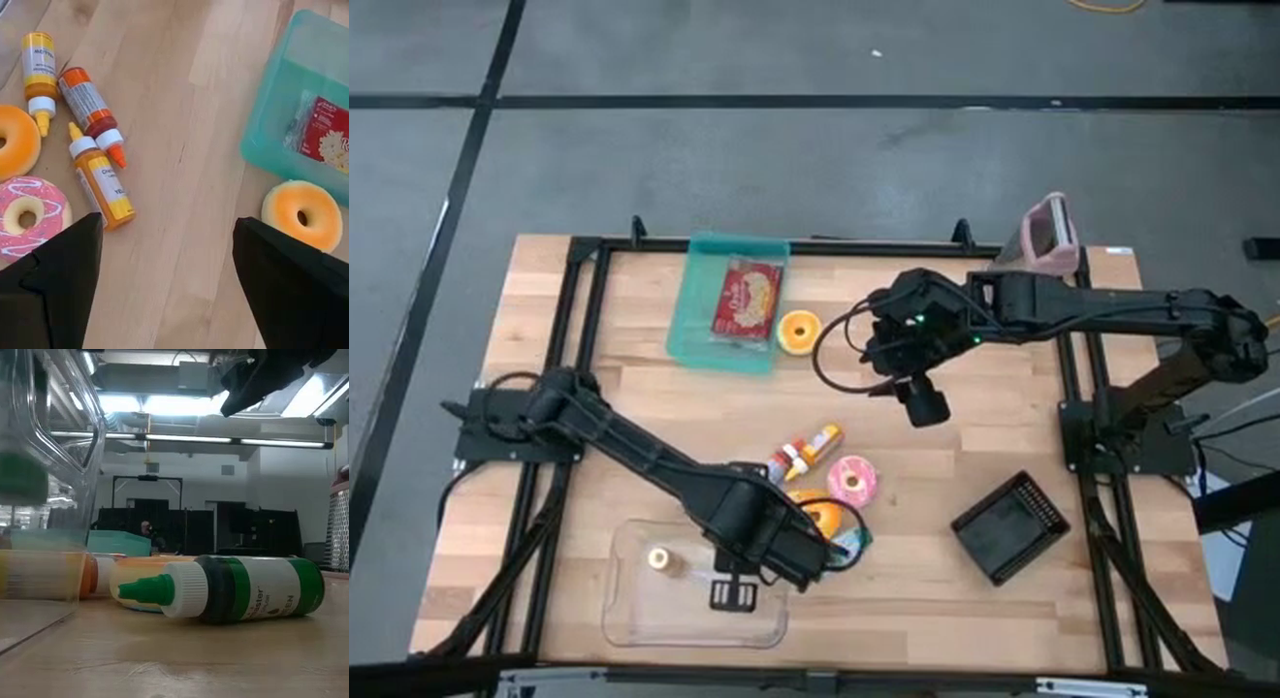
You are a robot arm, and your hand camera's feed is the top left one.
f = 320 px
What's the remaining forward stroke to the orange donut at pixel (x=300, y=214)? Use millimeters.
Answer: 203
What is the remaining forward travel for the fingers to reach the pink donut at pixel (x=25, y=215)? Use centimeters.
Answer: 17.3
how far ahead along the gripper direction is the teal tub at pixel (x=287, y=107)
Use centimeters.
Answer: 30.1
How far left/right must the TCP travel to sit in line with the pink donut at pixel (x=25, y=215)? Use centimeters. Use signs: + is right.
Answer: -12.1
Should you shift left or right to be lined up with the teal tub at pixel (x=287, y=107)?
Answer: right
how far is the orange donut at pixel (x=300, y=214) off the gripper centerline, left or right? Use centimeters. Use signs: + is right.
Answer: 16.1
